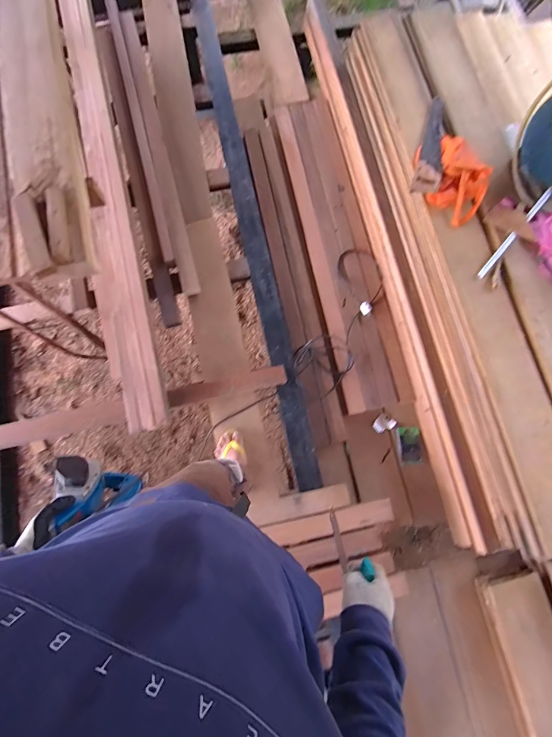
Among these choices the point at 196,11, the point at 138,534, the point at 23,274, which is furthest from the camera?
the point at 196,11

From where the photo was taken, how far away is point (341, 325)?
1.48 m

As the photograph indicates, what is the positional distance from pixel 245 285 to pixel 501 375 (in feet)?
5.23

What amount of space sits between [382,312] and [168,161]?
1254 millimetres

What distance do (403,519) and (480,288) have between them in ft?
3.09

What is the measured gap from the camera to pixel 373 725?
13.93 inches

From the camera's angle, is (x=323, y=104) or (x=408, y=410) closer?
(x=408, y=410)

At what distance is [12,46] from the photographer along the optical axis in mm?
963

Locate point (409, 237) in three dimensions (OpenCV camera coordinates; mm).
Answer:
(551, -539, 1380)

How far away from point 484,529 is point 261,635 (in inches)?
51.52

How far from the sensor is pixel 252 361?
230.2 centimetres

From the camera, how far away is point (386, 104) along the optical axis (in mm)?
1454

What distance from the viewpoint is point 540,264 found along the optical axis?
124.2cm

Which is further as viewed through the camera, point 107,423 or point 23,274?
point 107,423

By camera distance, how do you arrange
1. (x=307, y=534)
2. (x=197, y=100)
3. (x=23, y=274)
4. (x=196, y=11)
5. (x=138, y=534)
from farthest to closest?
(x=196, y=11), (x=197, y=100), (x=307, y=534), (x=23, y=274), (x=138, y=534)

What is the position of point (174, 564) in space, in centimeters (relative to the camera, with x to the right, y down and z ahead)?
(-8.3, 16.0, 27.5)

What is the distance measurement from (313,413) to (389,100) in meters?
1.38

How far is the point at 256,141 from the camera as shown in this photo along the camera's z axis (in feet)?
5.85

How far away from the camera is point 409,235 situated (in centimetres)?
138.0

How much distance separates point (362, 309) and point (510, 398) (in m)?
0.65

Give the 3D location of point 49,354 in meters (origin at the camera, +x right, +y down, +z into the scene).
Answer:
(-1.599, -0.095, 2.367)

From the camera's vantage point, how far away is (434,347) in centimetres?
134.4

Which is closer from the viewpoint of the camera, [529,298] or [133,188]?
[529,298]
